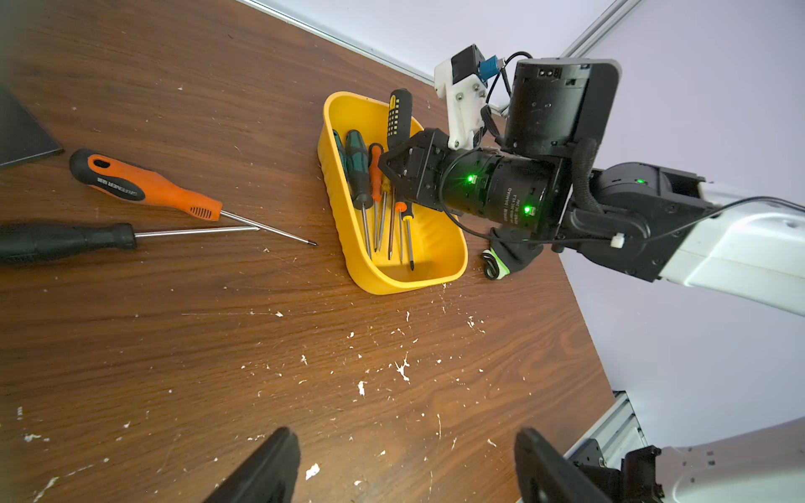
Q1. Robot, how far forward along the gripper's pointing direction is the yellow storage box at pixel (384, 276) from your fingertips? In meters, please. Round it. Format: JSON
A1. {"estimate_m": 0.20}

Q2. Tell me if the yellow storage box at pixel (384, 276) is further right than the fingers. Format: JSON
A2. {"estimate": false}

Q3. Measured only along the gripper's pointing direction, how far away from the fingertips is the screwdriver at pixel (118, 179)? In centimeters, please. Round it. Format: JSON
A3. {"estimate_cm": 17}

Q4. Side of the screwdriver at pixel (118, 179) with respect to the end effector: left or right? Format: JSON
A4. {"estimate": "left"}

